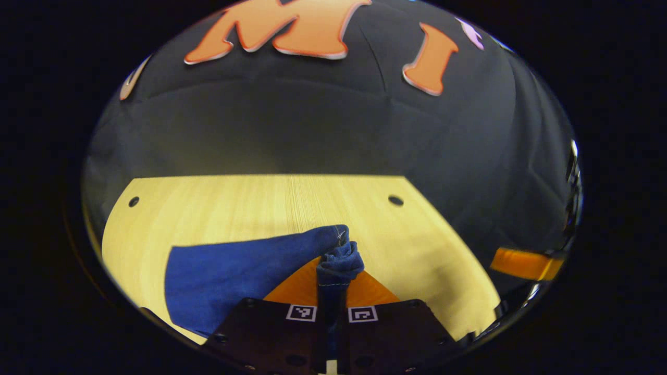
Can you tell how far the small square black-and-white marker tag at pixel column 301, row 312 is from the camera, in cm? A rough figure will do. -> Around 6 centimetres.
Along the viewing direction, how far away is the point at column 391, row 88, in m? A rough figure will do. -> 0.32 metres, roughly.
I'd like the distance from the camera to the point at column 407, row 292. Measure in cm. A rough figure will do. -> Roughly 23 centimetres from the viewpoint.
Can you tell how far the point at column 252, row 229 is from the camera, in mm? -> Its depth is about 332 millimetres.
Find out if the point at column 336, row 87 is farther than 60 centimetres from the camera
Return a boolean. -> false
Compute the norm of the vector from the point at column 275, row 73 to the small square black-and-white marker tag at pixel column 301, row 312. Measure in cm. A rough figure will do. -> Looks like 41 centimetres.
